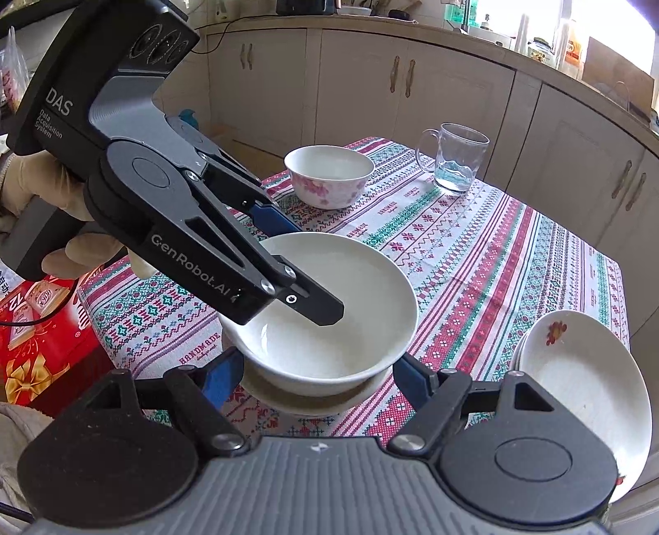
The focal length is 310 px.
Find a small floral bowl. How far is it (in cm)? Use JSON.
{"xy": [314, 166], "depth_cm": 39.5}
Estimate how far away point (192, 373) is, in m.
0.10
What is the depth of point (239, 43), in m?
1.16
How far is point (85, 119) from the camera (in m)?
0.07
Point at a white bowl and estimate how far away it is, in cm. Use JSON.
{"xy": [303, 357], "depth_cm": 16.7}
